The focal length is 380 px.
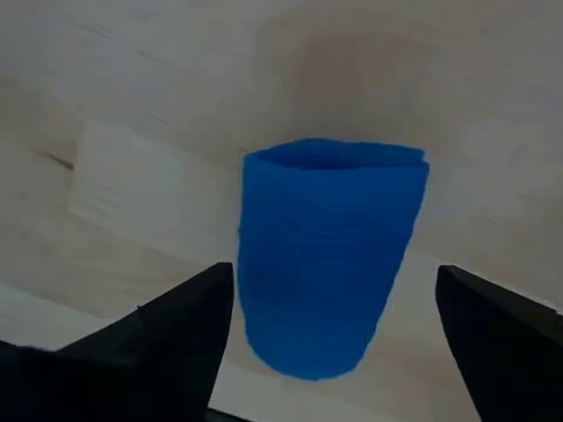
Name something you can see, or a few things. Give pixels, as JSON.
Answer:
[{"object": "bandage", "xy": [330, 251]}]

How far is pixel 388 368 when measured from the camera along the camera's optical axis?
17.4 cm

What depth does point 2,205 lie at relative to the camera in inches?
6.29

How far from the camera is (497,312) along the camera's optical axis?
0.252ft

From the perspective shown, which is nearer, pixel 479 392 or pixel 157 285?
pixel 479 392

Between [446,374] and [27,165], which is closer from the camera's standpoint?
[27,165]

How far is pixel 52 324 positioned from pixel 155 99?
11.8cm

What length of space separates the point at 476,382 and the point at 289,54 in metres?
0.111

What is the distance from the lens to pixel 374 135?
0.136 metres

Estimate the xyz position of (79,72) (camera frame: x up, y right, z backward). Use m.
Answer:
(0.049, -0.071, -0.137)

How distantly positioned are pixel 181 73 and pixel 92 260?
0.290ft

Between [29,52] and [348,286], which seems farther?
[29,52]

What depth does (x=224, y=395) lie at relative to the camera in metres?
0.188

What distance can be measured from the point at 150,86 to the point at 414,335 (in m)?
0.148

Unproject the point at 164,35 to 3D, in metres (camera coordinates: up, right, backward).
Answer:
(0.059, -0.039, -0.130)

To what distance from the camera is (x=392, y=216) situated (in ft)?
0.327

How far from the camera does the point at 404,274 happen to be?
0.156m

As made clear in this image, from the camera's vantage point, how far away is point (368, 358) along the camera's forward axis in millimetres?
173
